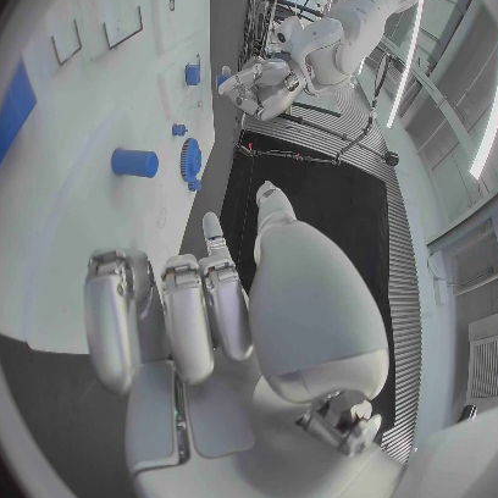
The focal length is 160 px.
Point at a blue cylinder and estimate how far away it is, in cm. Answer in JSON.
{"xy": [125, 162], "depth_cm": 9.1}
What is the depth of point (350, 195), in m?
1.213
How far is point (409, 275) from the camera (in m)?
1.235
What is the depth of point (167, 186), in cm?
20.6
